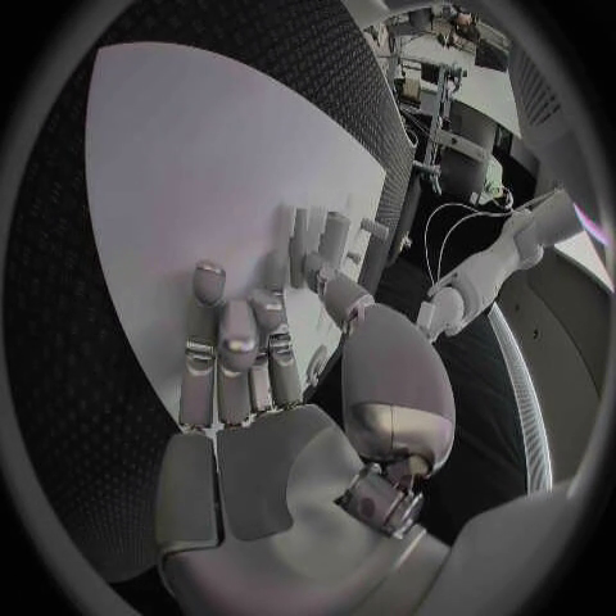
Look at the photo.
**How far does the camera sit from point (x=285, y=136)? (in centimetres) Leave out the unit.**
9.4

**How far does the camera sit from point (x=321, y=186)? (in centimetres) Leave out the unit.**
14.4

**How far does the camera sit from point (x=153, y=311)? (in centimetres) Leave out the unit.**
7.3

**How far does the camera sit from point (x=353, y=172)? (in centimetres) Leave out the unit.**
17.9

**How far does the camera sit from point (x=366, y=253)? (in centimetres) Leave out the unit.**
37.0

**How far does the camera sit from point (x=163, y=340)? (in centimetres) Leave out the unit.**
8.3

